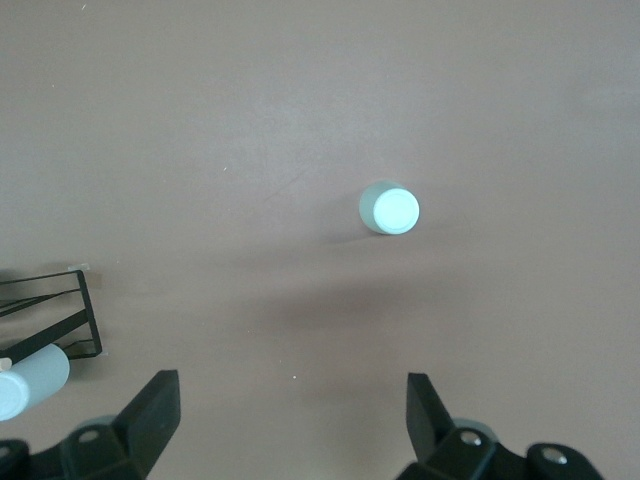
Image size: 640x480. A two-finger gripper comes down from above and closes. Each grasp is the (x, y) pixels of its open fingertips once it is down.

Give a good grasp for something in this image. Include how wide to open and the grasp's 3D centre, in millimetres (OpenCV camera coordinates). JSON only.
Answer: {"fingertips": [[377, 237], [400, 180]], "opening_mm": 78, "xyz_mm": [85, -42, 498]}

